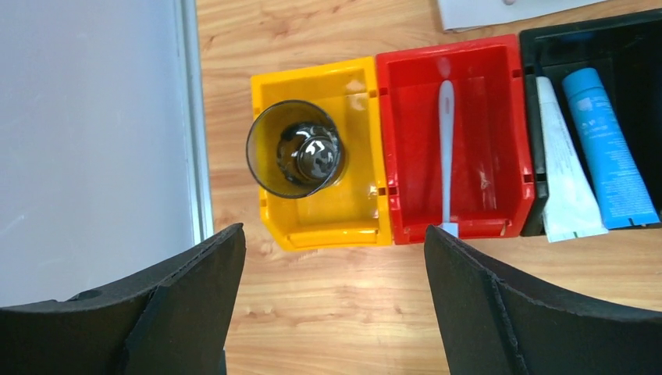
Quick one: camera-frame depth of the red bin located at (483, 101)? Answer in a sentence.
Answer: The picture puts the red bin located at (483, 101) at a depth of 355 millimetres.
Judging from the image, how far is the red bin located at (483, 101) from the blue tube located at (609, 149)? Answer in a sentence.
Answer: Measured in 3D, the distance from the red bin located at (483, 101) to the blue tube located at (609, 149) is 119 millimetres.
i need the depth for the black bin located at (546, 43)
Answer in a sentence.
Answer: The black bin located at (546, 43) sits 285 millimetres from the camera.
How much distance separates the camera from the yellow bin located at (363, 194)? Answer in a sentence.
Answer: Measured from the camera, the yellow bin located at (363, 194) is 382 millimetres away.
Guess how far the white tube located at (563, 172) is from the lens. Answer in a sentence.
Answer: From the lens, the white tube located at (563, 172) is about 299 millimetres away.
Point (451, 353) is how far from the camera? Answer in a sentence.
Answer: The distance from the camera to point (451, 353) is 113 millimetres.
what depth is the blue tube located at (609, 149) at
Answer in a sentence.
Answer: The depth of the blue tube located at (609, 149) is 295 millimetres.
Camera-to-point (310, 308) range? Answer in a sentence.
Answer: The range from the camera to point (310, 308) is 395 millimetres.
